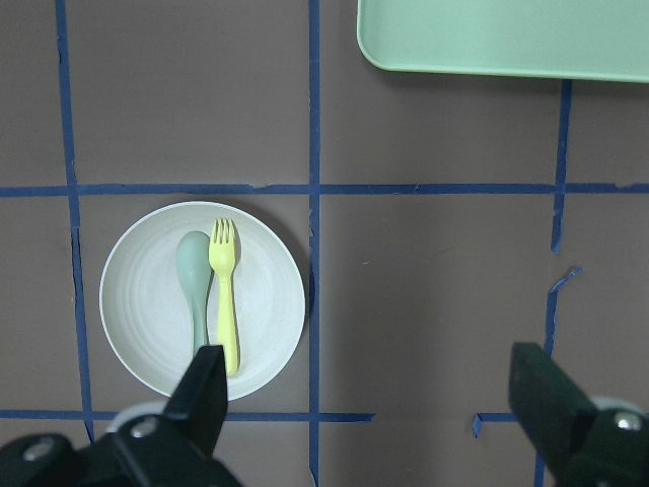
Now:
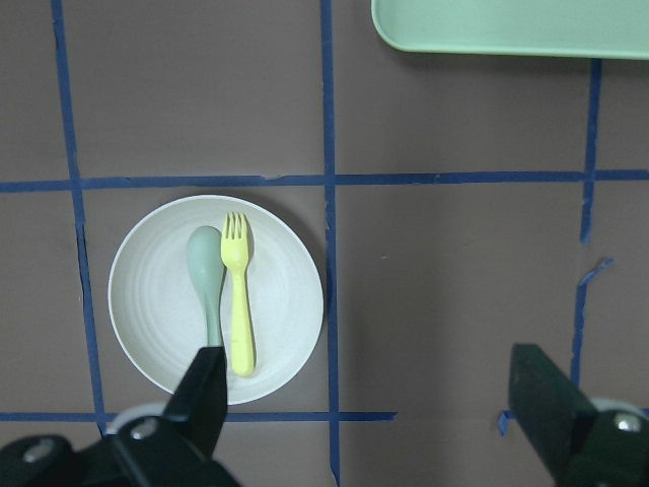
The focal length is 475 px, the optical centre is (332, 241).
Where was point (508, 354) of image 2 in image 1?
[483, 359]
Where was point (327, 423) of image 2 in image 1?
[306, 424]
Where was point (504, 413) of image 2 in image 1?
[478, 416]
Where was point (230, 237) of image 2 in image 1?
[218, 242]
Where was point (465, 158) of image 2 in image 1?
[443, 171]
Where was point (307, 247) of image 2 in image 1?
[292, 252]
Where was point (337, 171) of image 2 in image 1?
[321, 181]
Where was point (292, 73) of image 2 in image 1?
[280, 88]
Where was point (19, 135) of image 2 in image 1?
[19, 141]
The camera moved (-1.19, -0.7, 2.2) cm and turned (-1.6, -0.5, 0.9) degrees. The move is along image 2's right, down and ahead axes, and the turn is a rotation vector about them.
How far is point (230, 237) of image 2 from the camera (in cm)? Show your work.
Match in image 1: (218, 242)
Lens distortion: small
Without the rotation = (218, 242) rotated by (1.6, 0.5, -0.9) degrees = (222, 231)
Shift in x = 222 − 230 = -8 px, too small to triangulate
Depth ≈ 43.2 cm
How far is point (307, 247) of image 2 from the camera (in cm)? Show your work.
Match in image 1: (292, 252)
Lens distortion: small
Without the rotation = (292, 252) rotated by (1.6, 0.5, -0.9) degrees = (296, 239)
Shift in x = 296 − 307 = -11 px
Pixels from centre = 296 − 332 = -36 px
Depth = (focal length × move right − pixels from centre × move ahead) ÷ shift = (475 × (-1.19) − (-36) × 2.2) ÷ (-11) = (-565.25 − (-79.2)) ÷ (-11) = -486.05 ÷ (-11) = 44.2 cm
